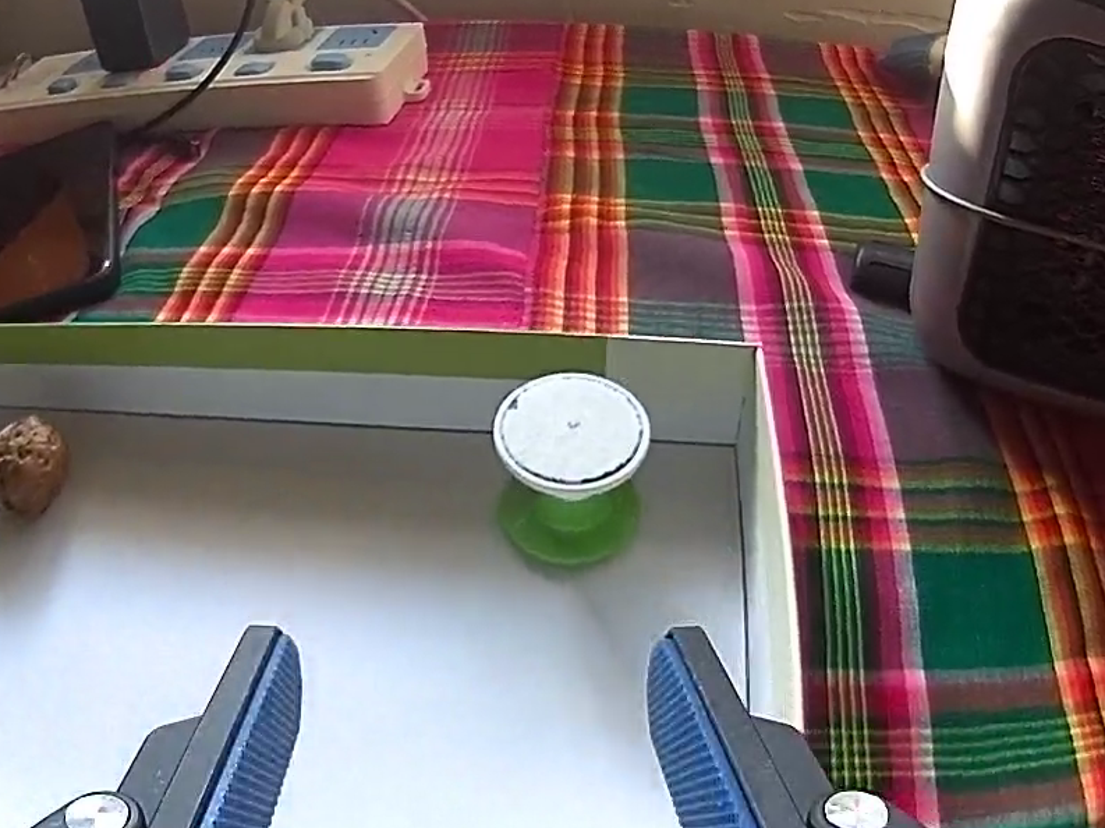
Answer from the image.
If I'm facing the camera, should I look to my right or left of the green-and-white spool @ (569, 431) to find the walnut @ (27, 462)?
Right.
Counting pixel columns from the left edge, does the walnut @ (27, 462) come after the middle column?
No.
